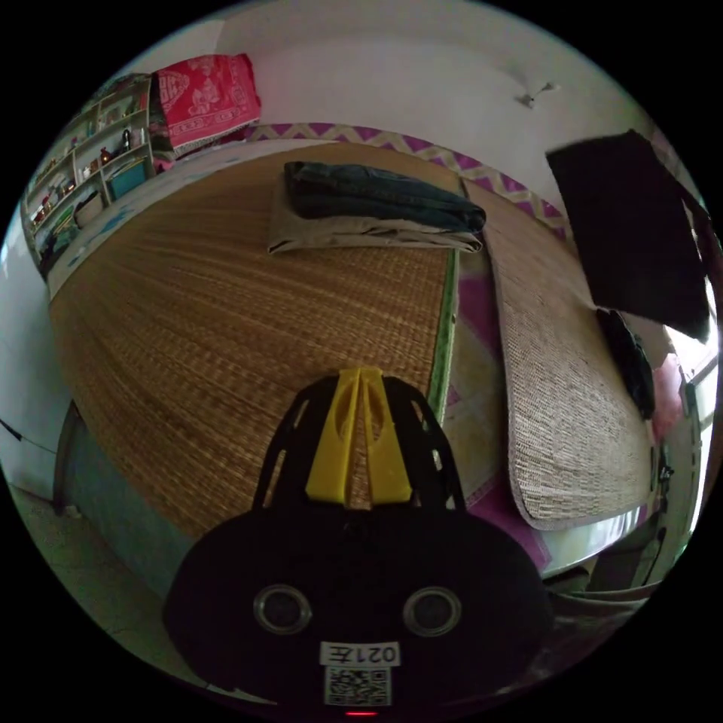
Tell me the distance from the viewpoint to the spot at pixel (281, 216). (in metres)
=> around 0.295 m
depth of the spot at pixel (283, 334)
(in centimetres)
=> around 24.1 cm
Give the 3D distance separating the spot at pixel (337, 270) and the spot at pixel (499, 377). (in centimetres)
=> around 30.0 cm
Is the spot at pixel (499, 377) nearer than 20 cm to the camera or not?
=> no
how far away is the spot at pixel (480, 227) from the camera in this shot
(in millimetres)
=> around 388 mm
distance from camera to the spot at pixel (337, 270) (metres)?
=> around 0.309 m
